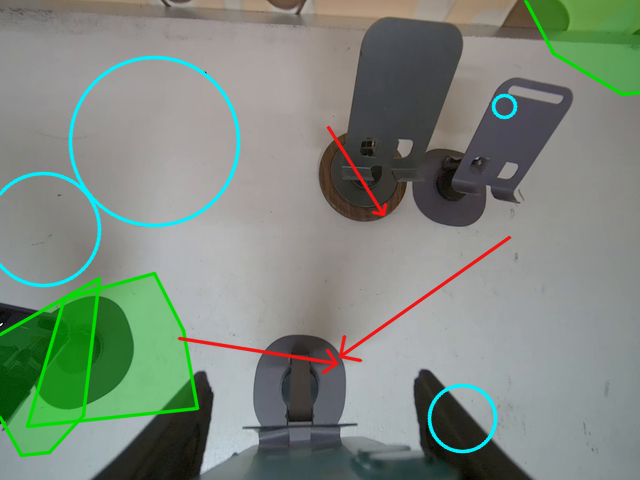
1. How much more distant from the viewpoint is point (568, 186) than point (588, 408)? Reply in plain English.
About 4.9 cm.
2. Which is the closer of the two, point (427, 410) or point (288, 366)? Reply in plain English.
Point (427, 410) sits closer.
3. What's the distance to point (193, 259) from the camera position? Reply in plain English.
Roughly 25.4 cm.
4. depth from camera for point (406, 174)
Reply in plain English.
It's about 22.9 cm away.
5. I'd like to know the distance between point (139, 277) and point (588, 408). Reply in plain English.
Straight line: 44.0 cm.
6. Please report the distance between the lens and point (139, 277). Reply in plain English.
24.5 cm.
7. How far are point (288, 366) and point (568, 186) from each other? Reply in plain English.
About 35.8 cm apart.
